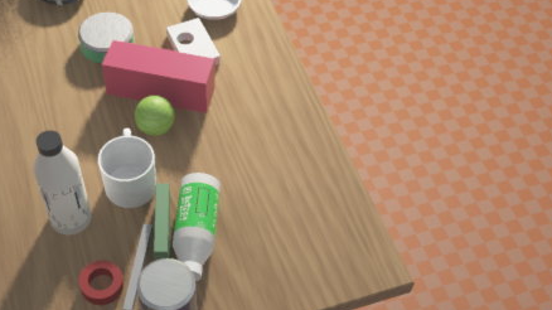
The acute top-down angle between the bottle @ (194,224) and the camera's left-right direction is 87°.
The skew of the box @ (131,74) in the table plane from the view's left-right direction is 11°.
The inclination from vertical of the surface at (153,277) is 90°.
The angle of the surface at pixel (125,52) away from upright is 90°.
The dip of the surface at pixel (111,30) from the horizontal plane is 0°.
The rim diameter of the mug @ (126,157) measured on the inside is 70 millimetres.
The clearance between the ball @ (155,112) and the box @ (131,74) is 16 millimetres.
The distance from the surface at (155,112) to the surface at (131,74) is 78 millimetres.
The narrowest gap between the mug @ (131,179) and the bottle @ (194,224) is 36 millimetres.
